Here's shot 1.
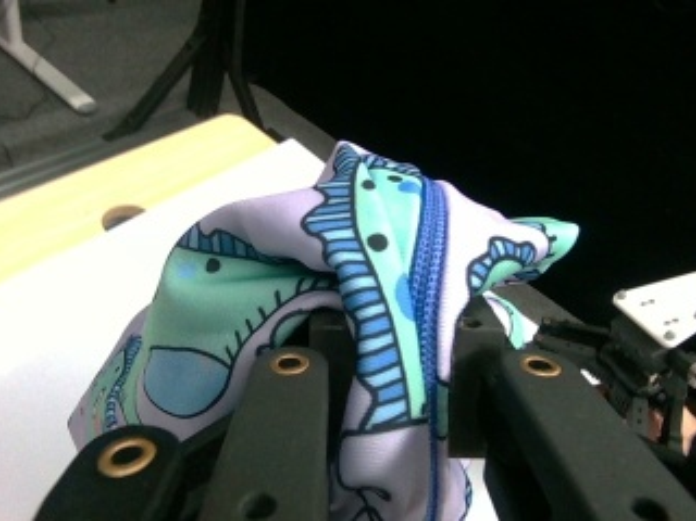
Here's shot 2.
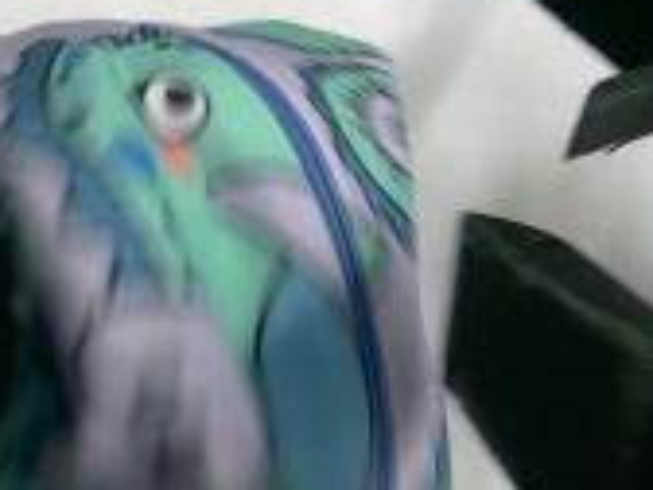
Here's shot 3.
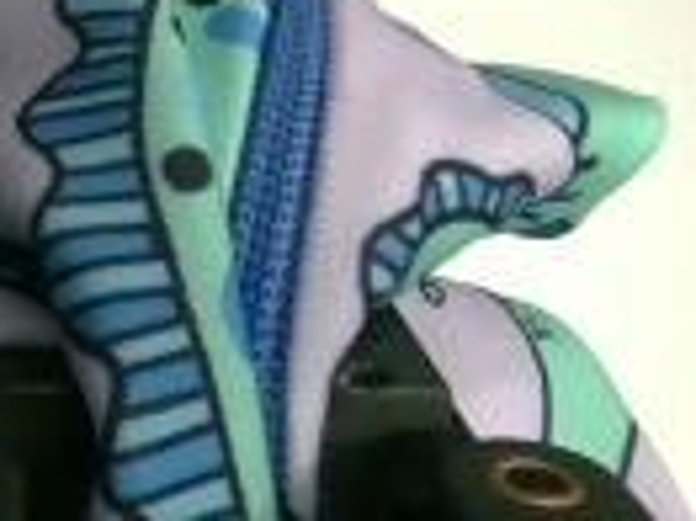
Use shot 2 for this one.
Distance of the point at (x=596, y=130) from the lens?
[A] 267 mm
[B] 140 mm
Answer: A
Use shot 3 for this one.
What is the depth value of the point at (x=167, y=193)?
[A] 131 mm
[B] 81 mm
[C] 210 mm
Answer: B
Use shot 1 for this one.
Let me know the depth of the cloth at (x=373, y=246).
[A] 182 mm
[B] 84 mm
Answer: B
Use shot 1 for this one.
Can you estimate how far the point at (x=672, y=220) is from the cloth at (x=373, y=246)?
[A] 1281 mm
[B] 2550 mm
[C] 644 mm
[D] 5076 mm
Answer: A
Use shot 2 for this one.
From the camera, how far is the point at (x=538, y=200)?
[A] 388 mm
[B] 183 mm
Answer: A
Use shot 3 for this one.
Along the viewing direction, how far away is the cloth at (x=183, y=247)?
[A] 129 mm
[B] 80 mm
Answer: B
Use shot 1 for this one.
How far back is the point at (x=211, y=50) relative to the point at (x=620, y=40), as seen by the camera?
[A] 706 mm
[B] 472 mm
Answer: B
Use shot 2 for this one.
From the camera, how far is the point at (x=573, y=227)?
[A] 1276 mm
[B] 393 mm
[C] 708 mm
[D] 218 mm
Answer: B
